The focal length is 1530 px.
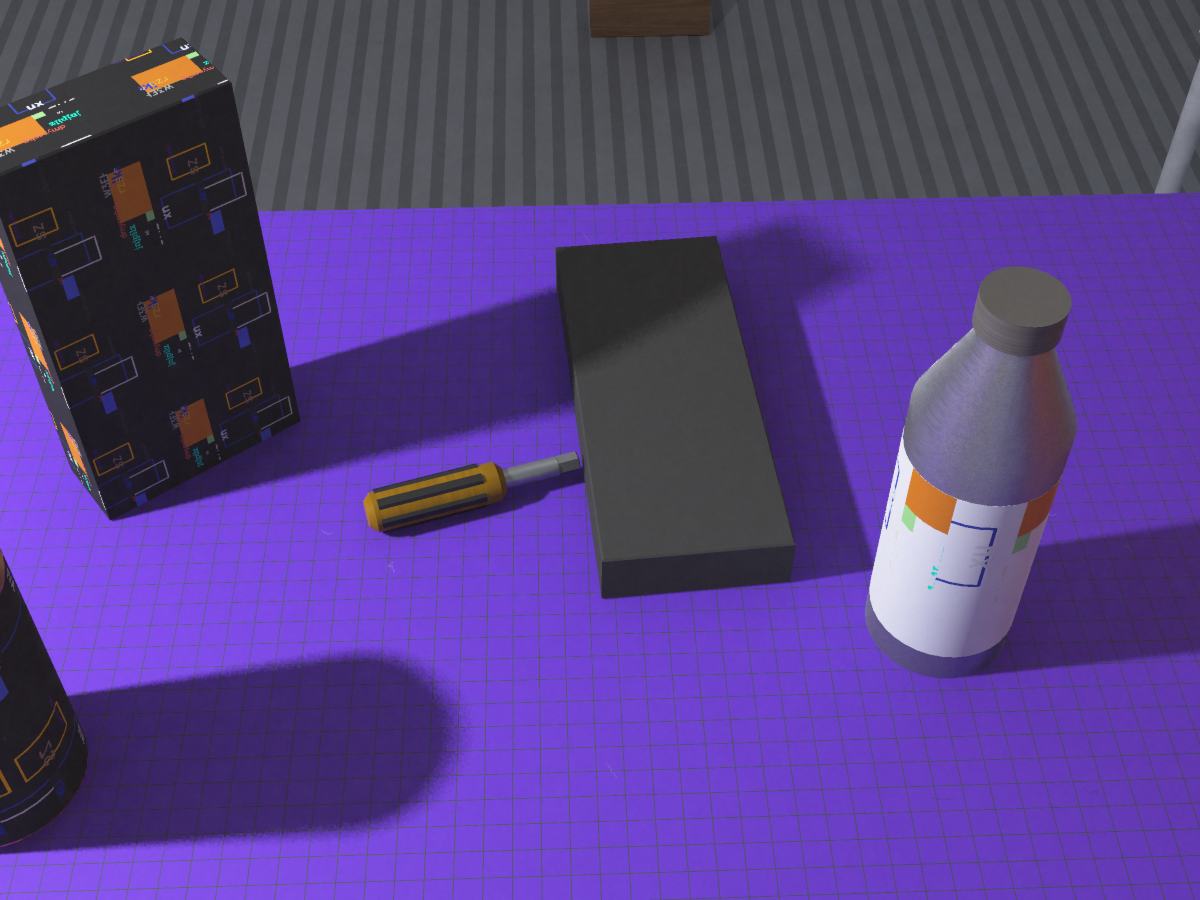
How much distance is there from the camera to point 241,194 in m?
0.611

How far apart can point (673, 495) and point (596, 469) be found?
1.41 inches

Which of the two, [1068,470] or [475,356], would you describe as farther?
[475,356]

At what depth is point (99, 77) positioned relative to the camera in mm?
577

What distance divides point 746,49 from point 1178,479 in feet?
6.351

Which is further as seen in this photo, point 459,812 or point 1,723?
point 459,812

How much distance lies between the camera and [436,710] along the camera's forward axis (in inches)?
23.91

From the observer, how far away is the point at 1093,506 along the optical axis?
26.77 inches

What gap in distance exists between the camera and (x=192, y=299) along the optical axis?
24.68 inches

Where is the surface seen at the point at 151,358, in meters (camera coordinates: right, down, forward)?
(-0.185, -0.038, 0.632)

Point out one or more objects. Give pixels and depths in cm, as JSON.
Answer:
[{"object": "bottle", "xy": [974, 482], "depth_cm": 53.3}]

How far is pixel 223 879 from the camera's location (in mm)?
558

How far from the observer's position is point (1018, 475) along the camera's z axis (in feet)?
1.731

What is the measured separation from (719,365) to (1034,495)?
197mm

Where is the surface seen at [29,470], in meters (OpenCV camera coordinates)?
(-0.257, 0.009, 0.692)

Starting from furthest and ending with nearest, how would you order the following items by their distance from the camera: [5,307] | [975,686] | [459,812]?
[5,307] > [975,686] > [459,812]

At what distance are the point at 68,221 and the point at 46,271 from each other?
0.85 inches

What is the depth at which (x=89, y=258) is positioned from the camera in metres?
0.582
